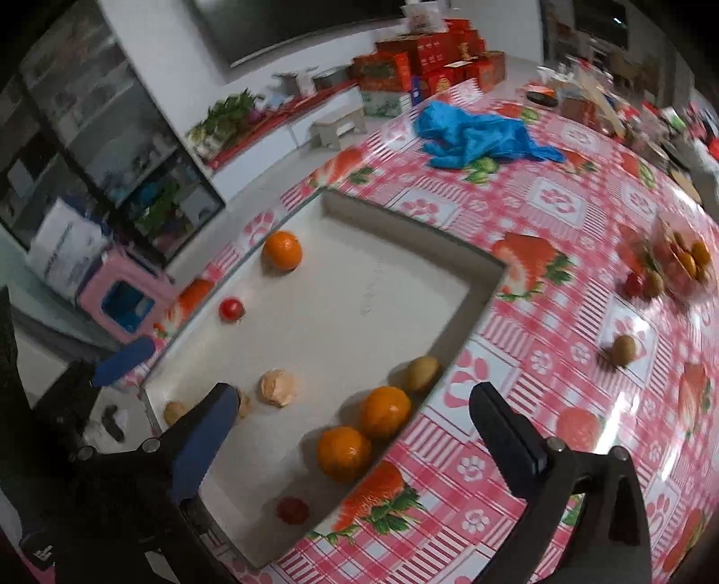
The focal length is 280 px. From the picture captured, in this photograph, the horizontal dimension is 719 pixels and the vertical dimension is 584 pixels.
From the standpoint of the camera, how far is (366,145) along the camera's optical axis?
0.32 m

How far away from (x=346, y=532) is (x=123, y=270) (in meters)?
1.13

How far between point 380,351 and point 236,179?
145.2cm

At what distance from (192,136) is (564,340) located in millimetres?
1690

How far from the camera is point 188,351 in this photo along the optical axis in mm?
244

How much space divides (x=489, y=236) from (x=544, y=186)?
0.422 ft

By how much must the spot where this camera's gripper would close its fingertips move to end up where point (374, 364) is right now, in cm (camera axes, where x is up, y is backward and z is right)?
(-0.7, -7.3, 1.5)

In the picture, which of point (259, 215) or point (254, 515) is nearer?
point (254, 515)

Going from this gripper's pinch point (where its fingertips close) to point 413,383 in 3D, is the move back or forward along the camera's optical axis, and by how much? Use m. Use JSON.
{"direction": "forward", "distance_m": 0.040}

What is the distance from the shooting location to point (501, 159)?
291mm

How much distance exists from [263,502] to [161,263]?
1435 millimetres

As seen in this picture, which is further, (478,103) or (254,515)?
(478,103)

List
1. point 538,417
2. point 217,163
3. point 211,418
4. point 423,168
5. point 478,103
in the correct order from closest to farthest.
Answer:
point 211,418, point 538,417, point 423,168, point 478,103, point 217,163

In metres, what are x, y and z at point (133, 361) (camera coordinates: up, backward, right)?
(-0.040, -0.150, -0.157)

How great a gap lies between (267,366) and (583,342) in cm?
26.7

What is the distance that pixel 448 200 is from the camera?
0.897ft

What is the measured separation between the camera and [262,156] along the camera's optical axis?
4.312 ft

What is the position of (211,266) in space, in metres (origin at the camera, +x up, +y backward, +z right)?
(0.042, -0.263, -0.148)

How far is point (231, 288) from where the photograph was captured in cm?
25.5

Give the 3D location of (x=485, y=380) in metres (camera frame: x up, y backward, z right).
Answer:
(-0.053, -0.178, 0.096)

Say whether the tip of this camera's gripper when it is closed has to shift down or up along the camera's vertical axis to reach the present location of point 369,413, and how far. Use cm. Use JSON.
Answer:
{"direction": "down", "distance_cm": 2.7}

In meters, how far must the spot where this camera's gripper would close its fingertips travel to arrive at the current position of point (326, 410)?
0.08

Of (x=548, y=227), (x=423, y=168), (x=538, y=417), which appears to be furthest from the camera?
(x=423, y=168)

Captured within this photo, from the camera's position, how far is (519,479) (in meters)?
0.06

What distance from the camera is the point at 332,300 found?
0.24 metres

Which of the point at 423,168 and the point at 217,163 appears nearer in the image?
the point at 423,168

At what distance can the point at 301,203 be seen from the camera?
0.27 metres
